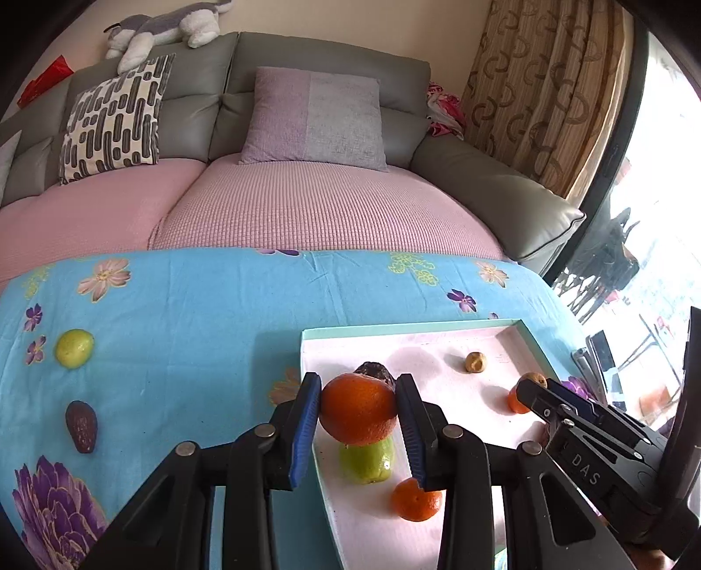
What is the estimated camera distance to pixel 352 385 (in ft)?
0.37

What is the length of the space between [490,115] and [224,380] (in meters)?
1.45

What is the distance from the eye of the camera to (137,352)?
19.5cm

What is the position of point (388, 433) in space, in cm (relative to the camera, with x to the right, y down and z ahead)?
(1.5, 5.8, 11.5)

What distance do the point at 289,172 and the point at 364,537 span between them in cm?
64.0

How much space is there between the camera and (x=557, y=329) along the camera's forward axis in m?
0.38

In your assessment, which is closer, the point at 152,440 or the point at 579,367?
the point at 152,440

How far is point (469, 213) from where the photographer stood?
628 millimetres

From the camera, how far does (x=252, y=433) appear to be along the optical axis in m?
0.07

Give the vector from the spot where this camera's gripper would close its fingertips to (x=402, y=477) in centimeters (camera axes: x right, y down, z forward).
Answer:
(3.8, 10.0, 5.2)

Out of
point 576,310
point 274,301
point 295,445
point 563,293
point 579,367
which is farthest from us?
point 563,293

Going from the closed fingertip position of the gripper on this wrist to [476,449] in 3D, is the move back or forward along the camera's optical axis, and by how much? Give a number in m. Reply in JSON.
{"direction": "back", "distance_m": 0.066}

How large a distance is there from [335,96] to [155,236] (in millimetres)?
608

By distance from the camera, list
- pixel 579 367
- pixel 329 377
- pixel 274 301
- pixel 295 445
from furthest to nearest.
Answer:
1. pixel 579 367
2. pixel 274 301
3. pixel 329 377
4. pixel 295 445

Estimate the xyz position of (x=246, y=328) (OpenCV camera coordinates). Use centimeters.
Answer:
(-10.9, 1.9, 25.3)

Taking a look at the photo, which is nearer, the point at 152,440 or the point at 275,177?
the point at 152,440

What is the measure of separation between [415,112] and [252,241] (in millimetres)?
915

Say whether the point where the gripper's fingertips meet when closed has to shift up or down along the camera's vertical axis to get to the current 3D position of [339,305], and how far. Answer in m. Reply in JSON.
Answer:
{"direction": "up", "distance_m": 0.039}

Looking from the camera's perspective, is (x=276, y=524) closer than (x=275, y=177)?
Yes

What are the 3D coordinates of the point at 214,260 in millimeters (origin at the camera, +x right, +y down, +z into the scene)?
(-177, -61, 303)

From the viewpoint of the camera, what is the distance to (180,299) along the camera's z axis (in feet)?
0.82

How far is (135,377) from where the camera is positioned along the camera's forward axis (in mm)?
180

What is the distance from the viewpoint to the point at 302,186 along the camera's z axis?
1.652 ft

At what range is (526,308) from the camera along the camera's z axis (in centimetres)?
40.0

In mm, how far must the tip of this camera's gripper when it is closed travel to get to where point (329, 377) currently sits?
110

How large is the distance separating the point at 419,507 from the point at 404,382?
113 millimetres

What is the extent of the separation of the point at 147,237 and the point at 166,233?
0.171 ft
